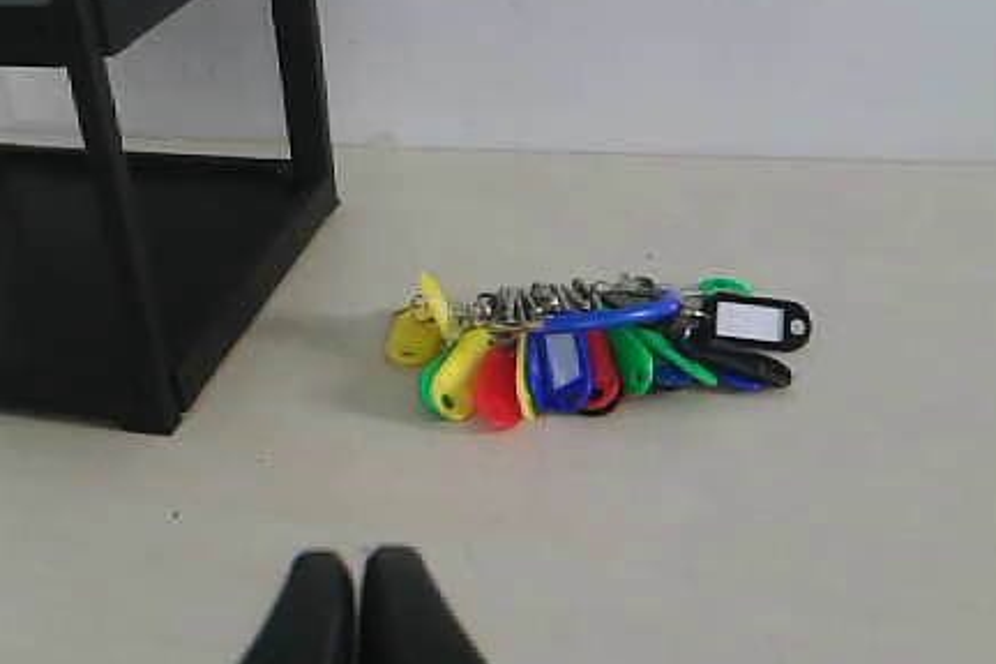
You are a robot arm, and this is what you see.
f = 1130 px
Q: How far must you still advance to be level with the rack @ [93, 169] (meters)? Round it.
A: Roughly 0.31 m ahead of the tips.
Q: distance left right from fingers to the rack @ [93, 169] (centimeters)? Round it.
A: Maybe 9 cm to the left.
